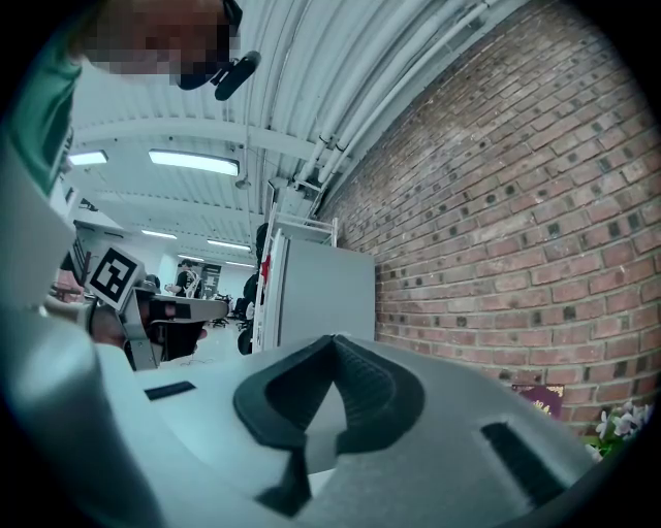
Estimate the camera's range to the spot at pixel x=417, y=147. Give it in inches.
29.1 inches
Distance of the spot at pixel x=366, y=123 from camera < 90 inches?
yes
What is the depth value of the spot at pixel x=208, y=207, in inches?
106.1 inches
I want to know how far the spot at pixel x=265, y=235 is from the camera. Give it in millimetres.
1242 millimetres
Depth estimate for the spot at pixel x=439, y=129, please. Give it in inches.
23.2 inches
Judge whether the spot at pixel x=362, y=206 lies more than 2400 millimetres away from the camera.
no
